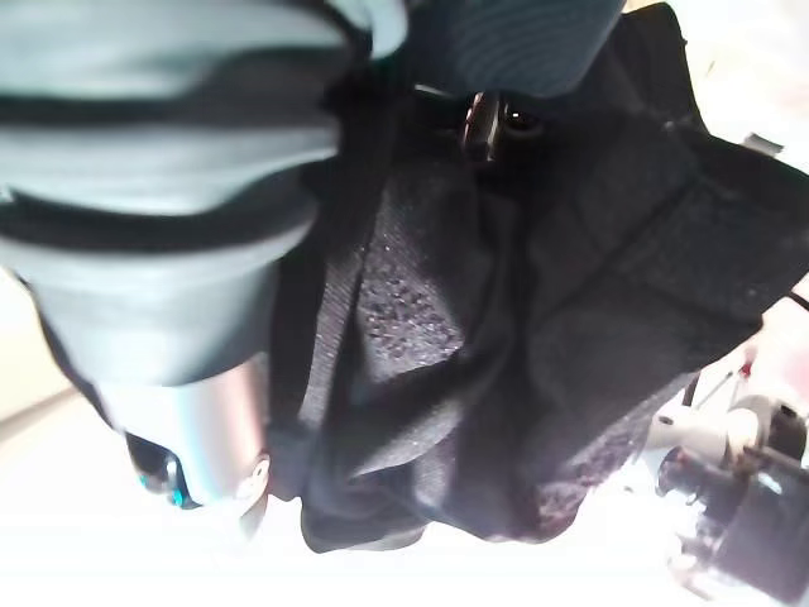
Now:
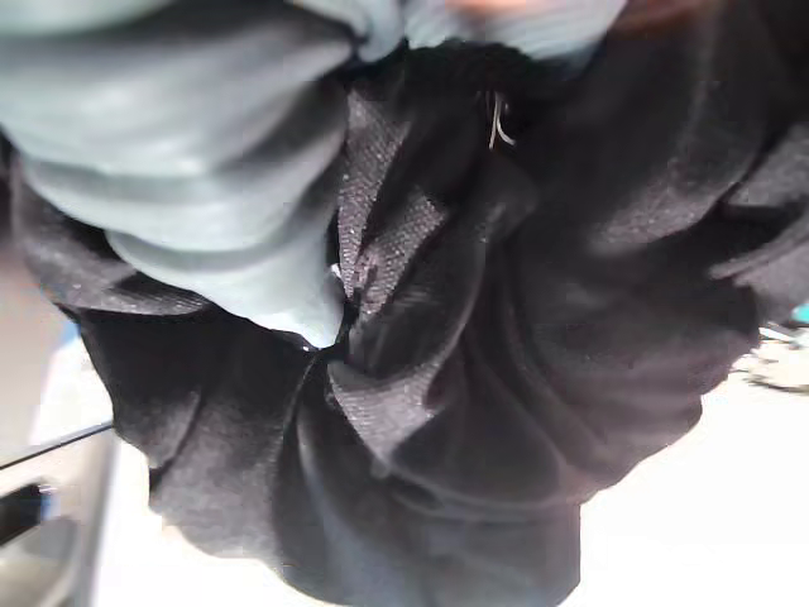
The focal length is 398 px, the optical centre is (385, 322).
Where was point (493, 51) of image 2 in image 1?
moved
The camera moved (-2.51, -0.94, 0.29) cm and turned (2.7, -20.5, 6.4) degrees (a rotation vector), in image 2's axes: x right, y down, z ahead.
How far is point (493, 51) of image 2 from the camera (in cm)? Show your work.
Same point in image 1: it moved, so can't triangulate
Depth by eye: about 6.9 cm
